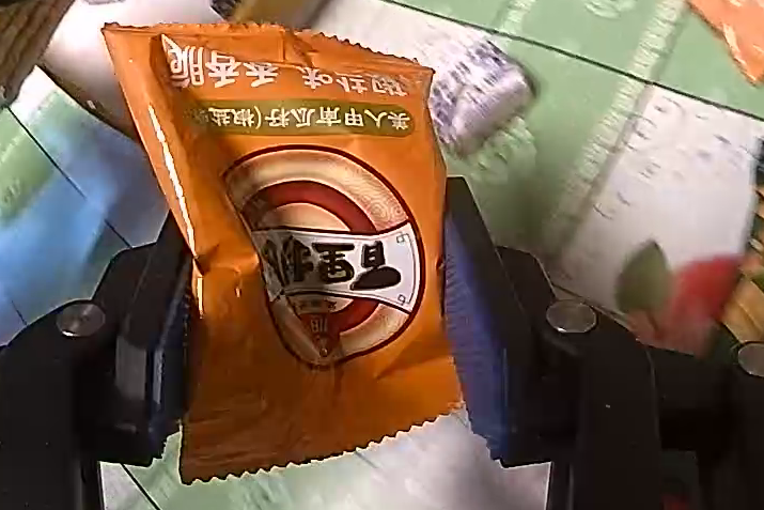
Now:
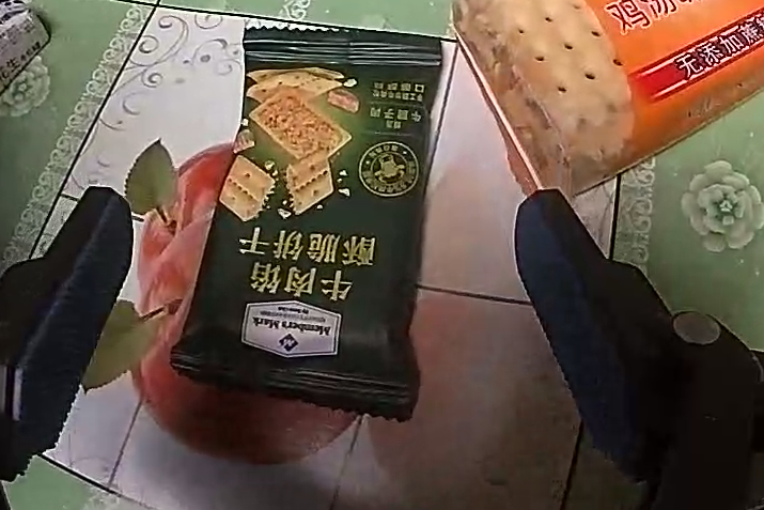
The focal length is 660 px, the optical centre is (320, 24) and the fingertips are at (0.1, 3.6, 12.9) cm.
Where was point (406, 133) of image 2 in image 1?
out of view
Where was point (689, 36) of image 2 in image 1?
out of view
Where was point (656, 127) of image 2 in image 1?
out of view
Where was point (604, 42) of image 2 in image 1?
out of view
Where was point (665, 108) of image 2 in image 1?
out of view
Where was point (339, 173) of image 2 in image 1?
out of view
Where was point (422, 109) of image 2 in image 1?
out of view
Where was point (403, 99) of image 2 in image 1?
out of view
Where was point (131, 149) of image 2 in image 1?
[624, 242]
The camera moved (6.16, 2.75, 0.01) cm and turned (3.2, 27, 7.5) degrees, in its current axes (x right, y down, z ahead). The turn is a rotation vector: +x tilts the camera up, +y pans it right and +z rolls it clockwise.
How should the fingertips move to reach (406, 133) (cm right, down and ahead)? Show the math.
Match in image 1: out of view, so can't triangulate
Depth by eye: about 15.2 cm
Right of the camera = (x - centre x) * depth / focal length = (406 - 320) * 15.2 / 660 = 2.0 cm
Down from the camera = (y - centre y) * depth / focal length = (133 - 24) * 15.2 / 660 = 2.5 cm
Offset = (right, down, depth) - fingertips = (2.0, 2.5, 15.2) - (0.1, 3.6, 12.9) = (1.9, -1.1, 2.3) cm
Would the fingertips close on that exact spot? no
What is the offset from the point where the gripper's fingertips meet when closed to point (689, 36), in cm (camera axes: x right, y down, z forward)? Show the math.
Match in image 1: out of view, so can't triangulate
Depth by eye: about 13.9 cm
Right of the camera: about 8.8 cm
Down from the camera: about 0.3 cm
Offset = (right, down, depth) - fingertips = (8.8, 0.3, 13.9) - (0.1, 3.6, 12.9) = (8.7, -3.3, 1.0) cm
Would the fingertips close on that exact spot? no
